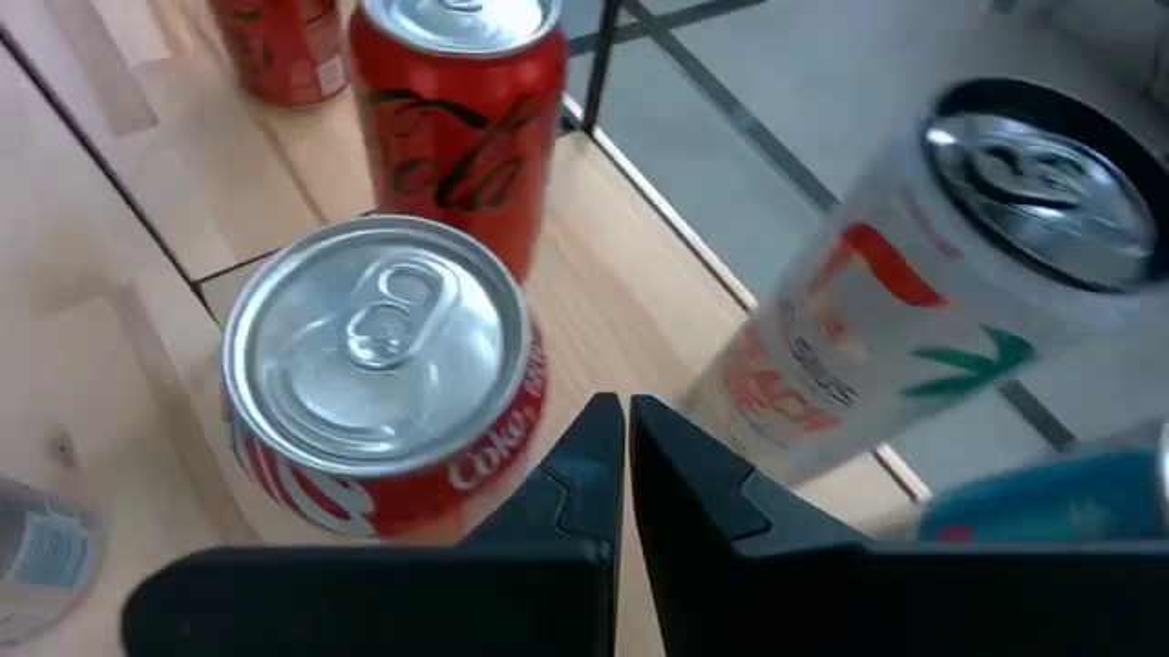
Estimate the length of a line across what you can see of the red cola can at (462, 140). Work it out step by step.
Real size ≈ 5.7 cm
Opposite edges: (366, 140), (552, 140)
Size in the image = 552 - 366 = 186 px
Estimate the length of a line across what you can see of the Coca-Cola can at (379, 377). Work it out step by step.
Real size ≈ 6.0 cm
Opposite edges: (310, 238), (446, 511)
Size in the image = sqrt((446 - 310)^2 + (511 - 238)^2) = 305 px
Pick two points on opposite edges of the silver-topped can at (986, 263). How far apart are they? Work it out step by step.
Real size ≈ 11.6 cm
Opposite edges: (815, 475), (1104, 119)
Size in the image = sqrt((1104 - 815)^2 + (475 - 119)^2) = 459 px
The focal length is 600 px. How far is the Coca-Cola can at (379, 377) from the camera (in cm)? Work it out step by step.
Distance from the camera = focal length * real size / size in the image = 600 * 6.0 / 305 = 11.8 cm
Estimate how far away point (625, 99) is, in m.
1.723
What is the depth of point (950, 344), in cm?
11.9
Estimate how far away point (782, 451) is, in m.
0.183
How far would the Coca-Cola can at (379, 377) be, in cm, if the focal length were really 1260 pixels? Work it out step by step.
Distance from the camera = focal length * real size / size in the image = 1260 * 6.0 / 305 = 24.8 cm
